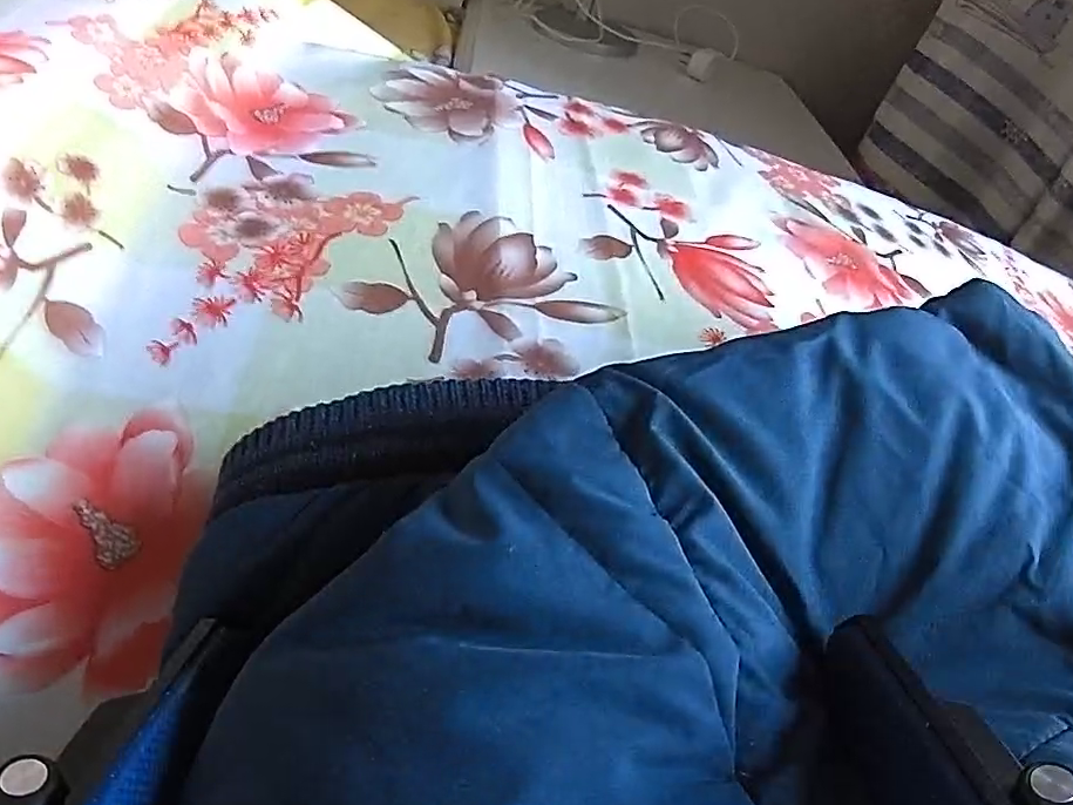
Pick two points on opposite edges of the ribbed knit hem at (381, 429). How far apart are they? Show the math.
Physical span ≈ 1.6 cm
Opposite edges: (375, 390), (390, 476)
Span in pixels = sqrt((390 - 375)^2 + (476 - 390)^2) = 87 px
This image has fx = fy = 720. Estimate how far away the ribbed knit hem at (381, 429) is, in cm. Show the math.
Depth = focal length * physical span / span in pixels = 720 * 1.6 / 87 = 13.2 cm
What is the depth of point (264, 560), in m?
0.113
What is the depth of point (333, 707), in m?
0.082
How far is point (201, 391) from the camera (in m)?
0.189
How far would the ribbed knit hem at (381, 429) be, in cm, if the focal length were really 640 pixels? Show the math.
Depth = focal length * physical span / span in pixels = 640 * 1.6 / 87 = 11.8 cm
